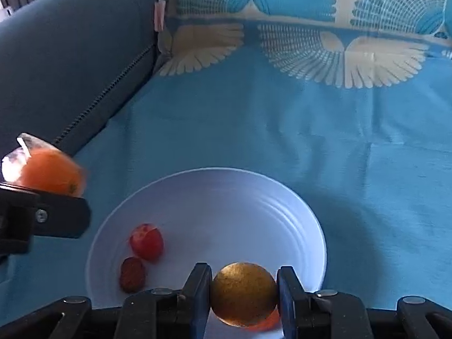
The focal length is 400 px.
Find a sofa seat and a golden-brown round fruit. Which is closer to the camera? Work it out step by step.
Sofa seat: at (408, 166), depth ~ 40.1 cm
Golden-brown round fruit: at (243, 294), depth ~ 12.5 cm
Compare the depths: 12.5 < 40.1
Closer: golden-brown round fruit
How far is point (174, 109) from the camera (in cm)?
51.8
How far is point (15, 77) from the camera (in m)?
0.383
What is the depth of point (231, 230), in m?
0.354
